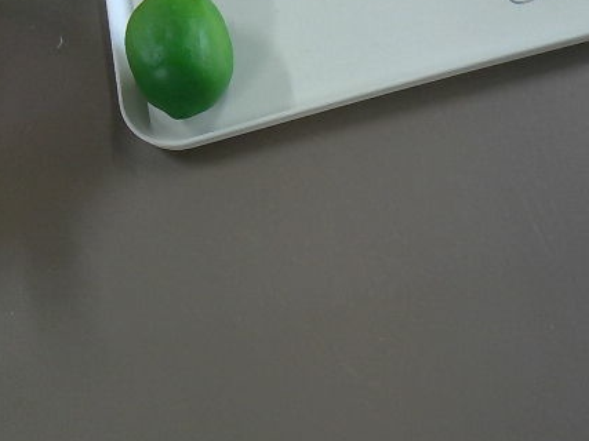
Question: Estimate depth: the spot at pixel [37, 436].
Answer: 0.324 metres

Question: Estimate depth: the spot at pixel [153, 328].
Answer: 0.330 metres

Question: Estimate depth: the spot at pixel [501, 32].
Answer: 0.341 metres

